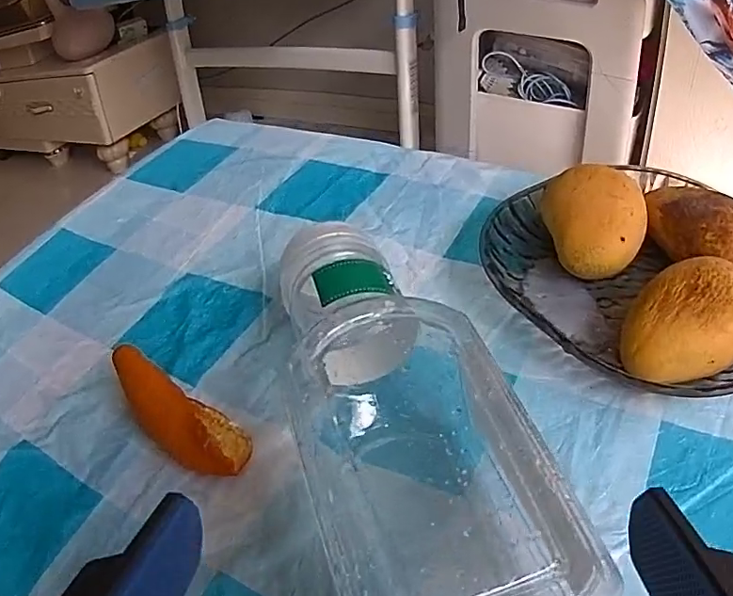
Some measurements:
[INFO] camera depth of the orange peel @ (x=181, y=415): 7.3 inches
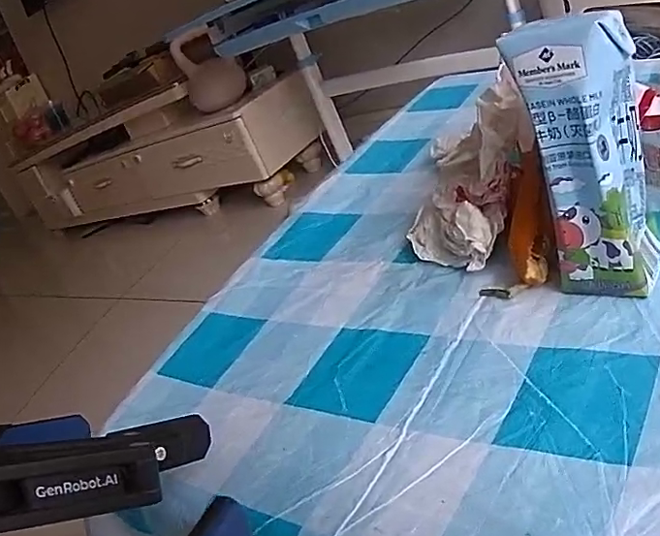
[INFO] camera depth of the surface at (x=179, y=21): 77.3 inches
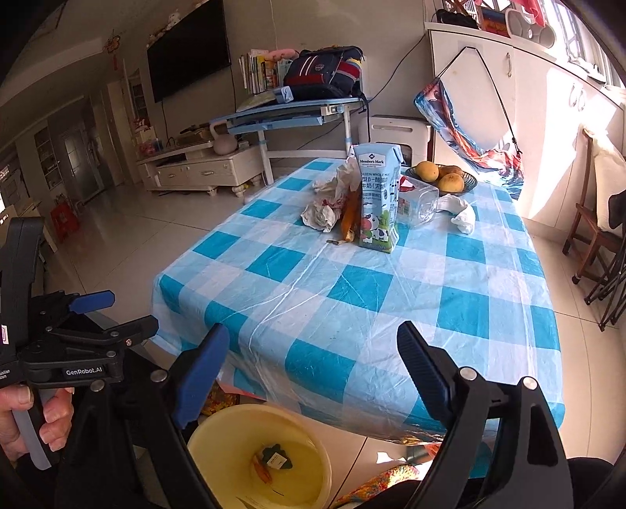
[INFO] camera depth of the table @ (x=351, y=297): 9.2 inches
